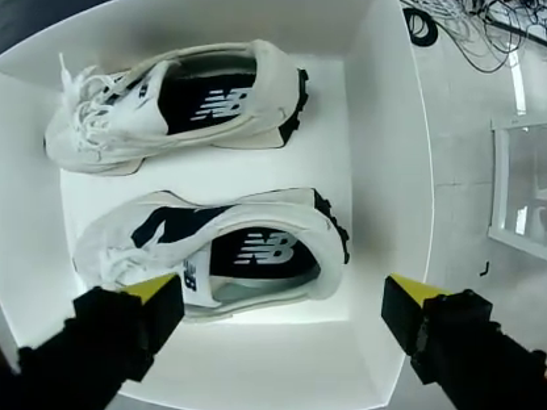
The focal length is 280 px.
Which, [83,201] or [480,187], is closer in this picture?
[83,201]

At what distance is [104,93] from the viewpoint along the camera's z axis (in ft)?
0.623

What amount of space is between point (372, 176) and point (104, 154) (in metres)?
0.229

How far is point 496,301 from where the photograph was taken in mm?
1088

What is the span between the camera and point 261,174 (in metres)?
0.275

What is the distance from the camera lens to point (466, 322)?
64mm

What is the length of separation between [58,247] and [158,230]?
0.196m

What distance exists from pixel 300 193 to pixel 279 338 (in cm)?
15.5

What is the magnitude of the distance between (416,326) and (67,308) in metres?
0.399

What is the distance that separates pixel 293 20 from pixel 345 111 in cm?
10.8

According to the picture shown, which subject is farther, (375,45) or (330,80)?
(330,80)

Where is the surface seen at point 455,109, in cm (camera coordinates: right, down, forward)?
(78.8, -39.6, 95.6)

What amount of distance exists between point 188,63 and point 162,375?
0.889 ft

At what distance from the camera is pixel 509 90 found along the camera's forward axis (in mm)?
909

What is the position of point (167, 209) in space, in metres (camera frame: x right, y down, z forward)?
(-0.099, 0.006, 0.247)

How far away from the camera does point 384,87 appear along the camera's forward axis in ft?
0.547

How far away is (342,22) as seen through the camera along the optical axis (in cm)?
18.1

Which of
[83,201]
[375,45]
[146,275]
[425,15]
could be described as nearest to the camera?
[375,45]

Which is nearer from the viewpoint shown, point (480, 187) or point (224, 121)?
point (224, 121)

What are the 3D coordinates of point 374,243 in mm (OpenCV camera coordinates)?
(83, 33, 219)

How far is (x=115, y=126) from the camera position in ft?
0.595

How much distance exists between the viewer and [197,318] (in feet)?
0.646

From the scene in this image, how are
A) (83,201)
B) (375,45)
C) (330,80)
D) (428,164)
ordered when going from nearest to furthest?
1. (428,164)
2. (375,45)
3. (330,80)
4. (83,201)
